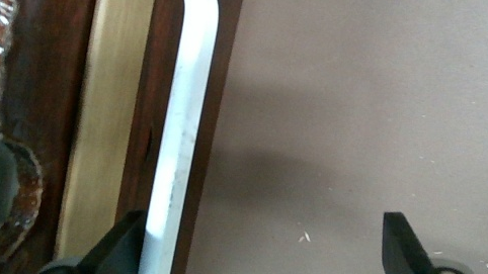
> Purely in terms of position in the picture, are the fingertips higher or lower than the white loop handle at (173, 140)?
Lower
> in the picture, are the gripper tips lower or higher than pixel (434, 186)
Lower
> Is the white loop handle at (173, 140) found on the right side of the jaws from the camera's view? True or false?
False
